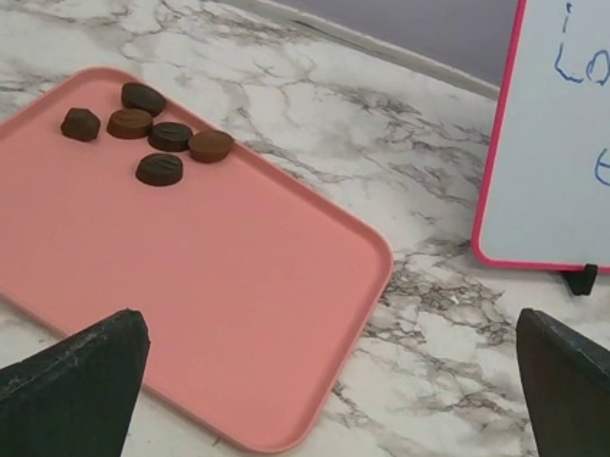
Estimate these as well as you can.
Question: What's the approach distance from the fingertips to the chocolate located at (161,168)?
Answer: 27.6 cm

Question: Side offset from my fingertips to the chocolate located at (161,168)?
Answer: left 14.4 cm

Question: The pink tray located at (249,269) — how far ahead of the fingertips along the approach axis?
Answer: 21.1 cm

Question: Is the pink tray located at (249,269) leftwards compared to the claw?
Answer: yes

